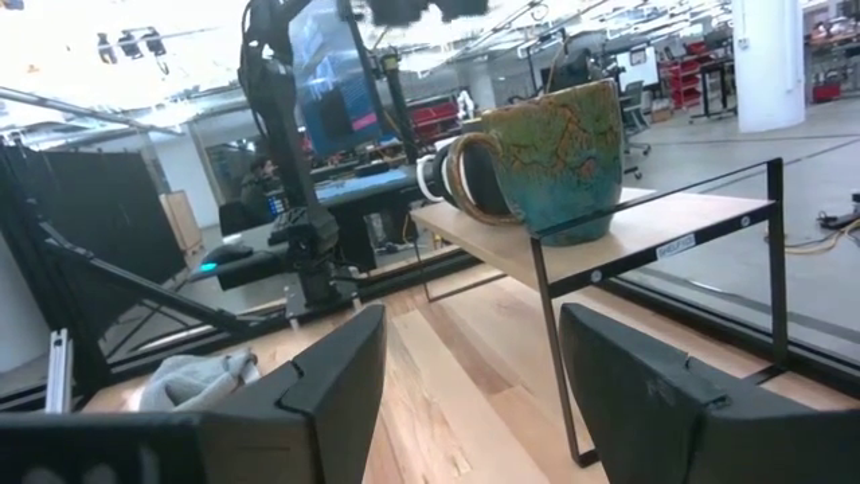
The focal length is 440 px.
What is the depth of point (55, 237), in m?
0.627
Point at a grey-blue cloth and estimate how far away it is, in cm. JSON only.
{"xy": [192, 381], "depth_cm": 53.0}
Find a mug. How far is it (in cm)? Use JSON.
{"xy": [551, 139], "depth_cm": 30.1}
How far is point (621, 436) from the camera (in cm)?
7.8
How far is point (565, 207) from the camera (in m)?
0.319
